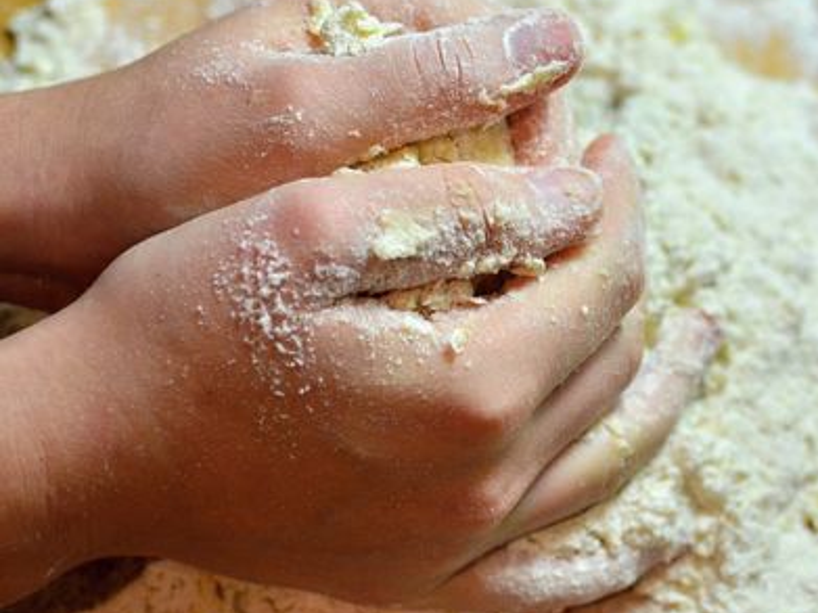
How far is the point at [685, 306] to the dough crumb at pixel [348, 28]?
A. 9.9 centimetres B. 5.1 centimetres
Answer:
A. 9.9 centimetres
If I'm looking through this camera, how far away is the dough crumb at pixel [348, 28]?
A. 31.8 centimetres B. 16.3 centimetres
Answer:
A. 31.8 centimetres
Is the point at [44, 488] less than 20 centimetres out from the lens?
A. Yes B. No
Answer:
B. No
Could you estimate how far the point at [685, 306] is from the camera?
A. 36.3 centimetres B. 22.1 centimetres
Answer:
A. 36.3 centimetres
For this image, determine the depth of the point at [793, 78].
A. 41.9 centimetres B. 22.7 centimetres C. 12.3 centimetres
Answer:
A. 41.9 centimetres
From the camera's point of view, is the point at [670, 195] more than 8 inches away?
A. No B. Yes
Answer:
B. Yes
